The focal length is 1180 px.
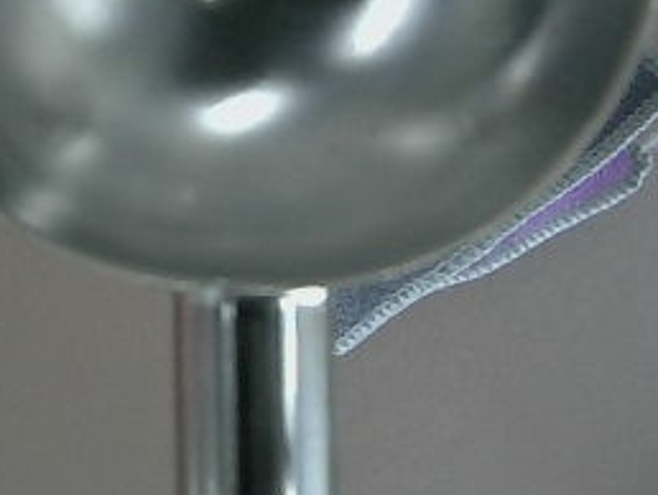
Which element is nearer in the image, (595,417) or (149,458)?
(149,458)

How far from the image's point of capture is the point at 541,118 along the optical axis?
141 millimetres

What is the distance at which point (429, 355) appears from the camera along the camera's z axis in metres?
0.368

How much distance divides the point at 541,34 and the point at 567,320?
241mm

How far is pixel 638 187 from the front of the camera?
0.364m

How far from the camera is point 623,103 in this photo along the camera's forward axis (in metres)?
0.351

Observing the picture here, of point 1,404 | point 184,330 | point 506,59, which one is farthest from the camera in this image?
point 1,404

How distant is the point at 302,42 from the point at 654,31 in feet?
0.792

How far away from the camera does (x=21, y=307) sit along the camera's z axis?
33.0 cm

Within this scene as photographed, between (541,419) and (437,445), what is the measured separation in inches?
1.33

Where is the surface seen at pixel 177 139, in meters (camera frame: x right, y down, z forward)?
(-0.016, -0.011, 0.124)

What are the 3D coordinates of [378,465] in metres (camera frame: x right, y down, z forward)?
(0.015, 0.067, 0.377)

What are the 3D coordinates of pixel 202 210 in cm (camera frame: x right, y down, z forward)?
(-1.3, -0.4, 12.1)

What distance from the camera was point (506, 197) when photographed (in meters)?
0.136

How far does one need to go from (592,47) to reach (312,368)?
2.84 inches

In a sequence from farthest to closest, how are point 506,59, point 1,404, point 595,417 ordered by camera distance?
point 595,417 → point 1,404 → point 506,59

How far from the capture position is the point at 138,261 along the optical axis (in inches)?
4.69

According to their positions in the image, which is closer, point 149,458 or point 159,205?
point 159,205

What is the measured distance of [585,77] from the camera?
155mm

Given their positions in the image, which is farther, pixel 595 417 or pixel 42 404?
pixel 595 417

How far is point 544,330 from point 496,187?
0.806 feet

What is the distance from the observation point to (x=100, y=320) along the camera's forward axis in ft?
1.106

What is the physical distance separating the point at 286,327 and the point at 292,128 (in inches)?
1.03
